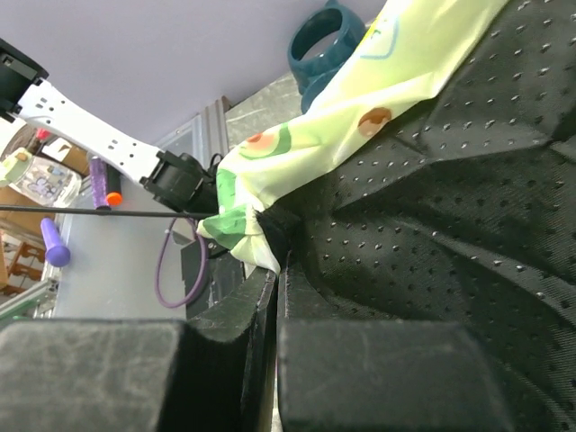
What is the distance between the camera and the spot at [142, 139]?
86.5cm.

What is the distance between the camera and the spot at [233, 71]?
76.7cm.

What is the distance between the camera and the spot at [168, 136]?
85.8cm.

